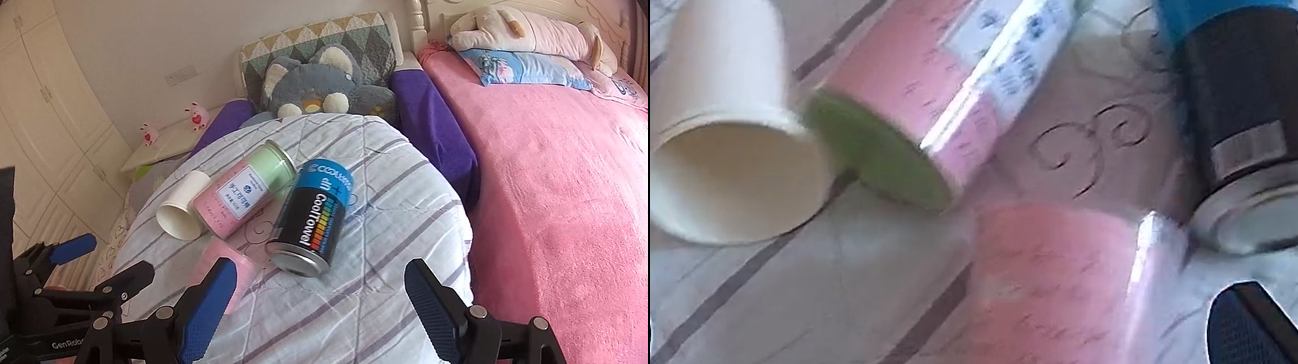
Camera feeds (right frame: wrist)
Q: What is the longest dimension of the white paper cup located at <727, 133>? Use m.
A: ~0.107 m
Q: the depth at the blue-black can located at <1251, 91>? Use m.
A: ~0.207 m
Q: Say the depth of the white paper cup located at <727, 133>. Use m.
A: ~0.244 m
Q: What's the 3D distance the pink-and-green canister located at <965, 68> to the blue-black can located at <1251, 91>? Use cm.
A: ~9.8 cm
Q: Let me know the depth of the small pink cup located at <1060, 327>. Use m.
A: ~0.180 m
